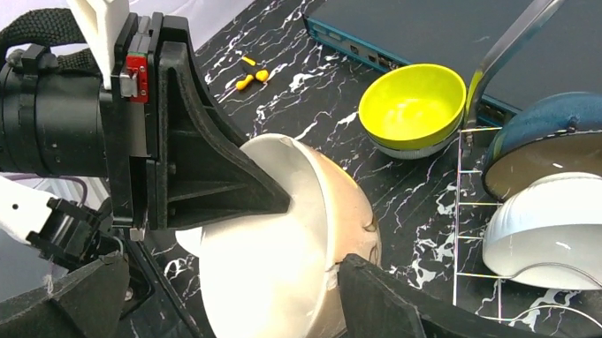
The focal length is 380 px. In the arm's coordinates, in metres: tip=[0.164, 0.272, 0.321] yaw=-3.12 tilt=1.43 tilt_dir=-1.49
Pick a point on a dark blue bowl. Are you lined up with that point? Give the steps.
Dark blue bowl: at (563, 137)
Where the gripper would land, going straight down: (291, 315)
Gap right in the picture: about 0.193 m
Gap up in the picture: about 0.130 m
Picture right, in the arm's axes = (cos(yaw), sin(yaw)) = (cos(-3.12), sin(-3.12)) = (-1.000, -0.022)
Picture up, in the arm's axes = (-sin(yaw), cos(yaw)) = (0.022, -1.000)
Move = gap right * picture right + gap up * picture up = 0.193 * (-1.000, -0.022) + 0.130 * (0.022, -1.000) = (-0.190, -0.134) m
New position = tip + move = (0.164, 0.272) + (-0.190, -0.134) = (-0.026, 0.138) m
Distance to move = sqrt((-0.190)^2 + (-0.134)^2) = 0.232 m
Lined up (within 0.02 m)? 0.232 >= 0.02, so no
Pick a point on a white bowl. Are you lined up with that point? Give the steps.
White bowl: at (272, 255)
Where the gripper would land, going straight down: (291, 315)
Gap right in the picture: about -0.010 m
Gap up in the picture: about 0.040 m
Picture right, in the arm's axes = (cos(yaw), sin(yaw)) = (cos(-3.12), sin(-3.12)) = (-1.000, -0.022)
Picture up, in the arm's axes = (-sin(yaw), cos(yaw)) = (0.022, -1.000)
Move = gap right * picture right + gap up * picture up = -0.010 * (-1.000, -0.022) + 0.040 * (0.022, -1.000) = (0.011, -0.040) m
New position = tip + move = (0.164, 0.272) + (0.011, -0.040) = (0.175, 0.232) m
Distance to move = sqrt(0.011^2 + (-0.040)^2) = 0.041 m
Lined up (within 0.02 m)? 0.041 >= 0.02, so no
